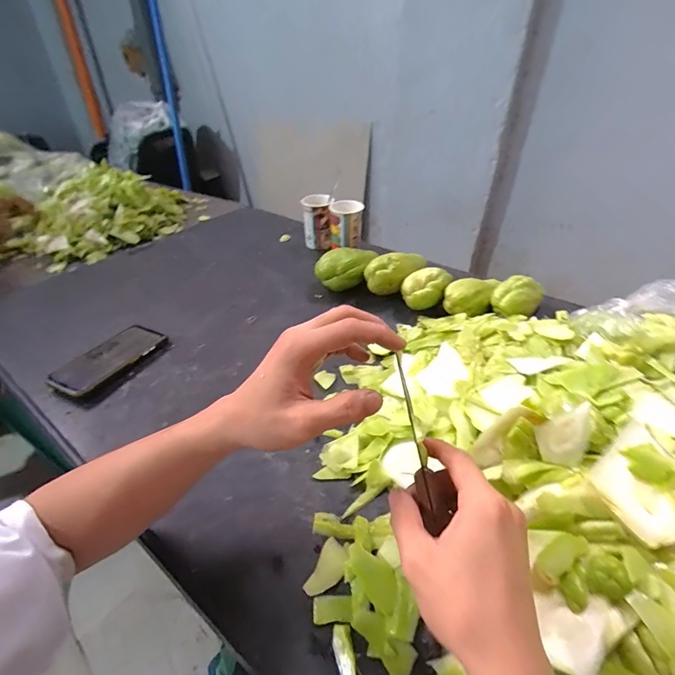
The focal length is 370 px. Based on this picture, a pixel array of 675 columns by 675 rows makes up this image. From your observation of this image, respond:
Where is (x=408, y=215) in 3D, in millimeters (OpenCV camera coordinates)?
(283, -486, 1491)

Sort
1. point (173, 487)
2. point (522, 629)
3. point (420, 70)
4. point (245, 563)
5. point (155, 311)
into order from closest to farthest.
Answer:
point (522, 629) → point (173, 487) → point (245, 563) → point (155, 311) → point (420, 70)

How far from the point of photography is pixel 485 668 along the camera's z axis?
0.196m

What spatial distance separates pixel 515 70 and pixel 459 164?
285 mm

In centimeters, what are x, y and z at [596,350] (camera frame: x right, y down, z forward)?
(32.4, 1.7, 46.8)

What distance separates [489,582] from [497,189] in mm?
1383

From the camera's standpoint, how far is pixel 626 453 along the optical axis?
33.8cm

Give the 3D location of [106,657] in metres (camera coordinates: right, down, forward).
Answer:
(-0.556, 0.770, 0.898)

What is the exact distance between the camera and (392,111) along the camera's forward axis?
4.195ft

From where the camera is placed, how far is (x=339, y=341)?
0.260 meters

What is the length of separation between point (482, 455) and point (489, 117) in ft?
3.678

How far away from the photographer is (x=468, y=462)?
10.11 inches

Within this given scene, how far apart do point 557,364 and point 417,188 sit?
3.658ft

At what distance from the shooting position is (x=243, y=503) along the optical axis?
41.3cm

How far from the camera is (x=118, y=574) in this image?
995 mm

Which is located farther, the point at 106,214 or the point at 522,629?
the point at 106,214

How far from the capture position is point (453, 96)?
3.829 ft

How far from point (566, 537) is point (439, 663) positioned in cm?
14.5

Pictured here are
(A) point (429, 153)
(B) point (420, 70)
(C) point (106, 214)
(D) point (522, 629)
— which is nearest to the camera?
(D) point (522, 629)

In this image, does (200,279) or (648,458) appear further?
(200,279)

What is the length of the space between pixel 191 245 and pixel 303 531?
755 millimetres

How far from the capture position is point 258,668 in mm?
310

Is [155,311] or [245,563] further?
[155,311]
